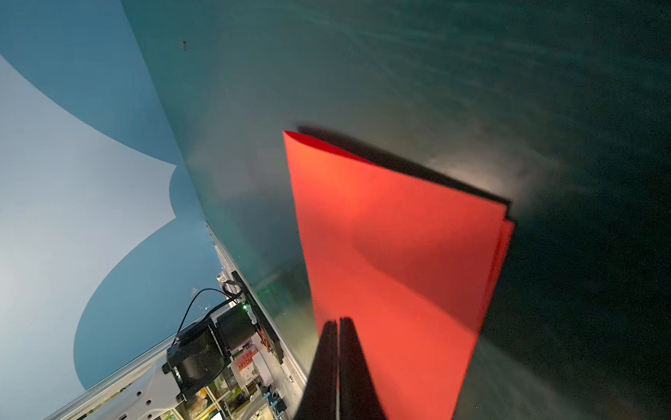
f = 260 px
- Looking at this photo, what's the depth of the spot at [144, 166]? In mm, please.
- about 578 mm
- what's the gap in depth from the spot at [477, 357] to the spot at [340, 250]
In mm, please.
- about 38 mm
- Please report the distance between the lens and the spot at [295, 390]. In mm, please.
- about 482 mm
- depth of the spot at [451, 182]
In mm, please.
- about 66 mm
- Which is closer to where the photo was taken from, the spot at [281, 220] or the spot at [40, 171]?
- the spot at [281, 220]
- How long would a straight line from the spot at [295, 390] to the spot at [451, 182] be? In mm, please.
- about 527 mm
